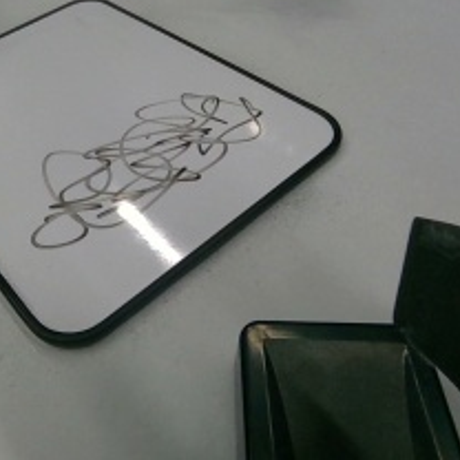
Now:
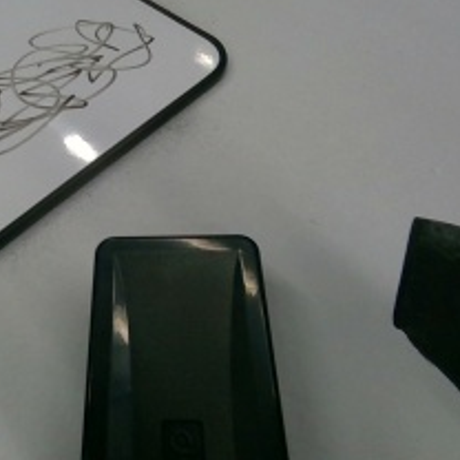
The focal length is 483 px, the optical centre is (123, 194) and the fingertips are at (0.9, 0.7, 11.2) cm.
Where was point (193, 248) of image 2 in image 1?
[352, 339]
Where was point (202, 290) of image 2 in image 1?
[369, 387]
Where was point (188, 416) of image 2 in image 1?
out of view
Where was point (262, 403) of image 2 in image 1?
out of view
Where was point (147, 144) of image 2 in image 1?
[264, 219]
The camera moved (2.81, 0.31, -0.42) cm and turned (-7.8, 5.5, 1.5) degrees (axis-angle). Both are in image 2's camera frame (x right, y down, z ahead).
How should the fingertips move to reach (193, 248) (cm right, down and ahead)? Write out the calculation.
Same point in image 1: (352, 339)
Lens distortion: small
With the camera's turn undone = (352, 339) rotated by (7.8, -5.5, -1.5) degrees = (294, 261)
Shift in x = 294 - 193 = 101 px
Pixels from centre = 294 - 123 = 171 px
Depth = (focal length · move right - pixels from centre · move ahead) / shift = (483 · 2.81 - 171 · (-0.42)) / 101 = (1357.23 - (-71.82)) / 101 = 1429.05 / 101 = 14.1 cm
Right of the camera = (x - centre x) · depth / focal length = (193 - 123) · 14.1 / 483 = 2.0 cm
Down from the camera = (y - centre y) · depth / focal length = (248 - 194) · 14.1 / 483 = 1.6 cm
Offset = (right, down, depth) - fingertips = (2.0, 1.6, 14.1) - (0.9, 0.7, 11.2) = (1.1, 0.9, 2.9) cm
Would the fingertips close on that exact spot? no
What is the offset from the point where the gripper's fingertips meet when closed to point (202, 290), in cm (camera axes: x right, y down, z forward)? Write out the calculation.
Same point in image 1: (369, 387)
Lens distortion: small
With the camera's turn undone = (369, 387) rotated by (7.8, -5.5, -1.5) degrees = (308, 303)
Shift in x = 308 - 202 = 106 px
Pixels from centre = 308 - 123 = 185 px
Depth = (focal length · move right - pixels from centre · move ahead) / shift = (483 · 2.81 - 185 · (-0.42)) / 106 = (1357.23 - (-77.7)) / 106 = 1434.93 / 106 = 13.5 cm
Right of the camera = (x - centre x) · depth / focal length = (202 - 123) · 13.5 / 483 = 2.2 cm
Down from the camera = (y - centre y) · depth / focal length = (290 - 194) · 13.5 / 483 = 2.7 cm
Offset = (right, down, depth) - fingertips = (2.2, 2.7, 13.5) - (0.9, 0.7, 11.2) = (1.3, 2.0, 2.3) cm
Would the fingertips close on that exact spot? no
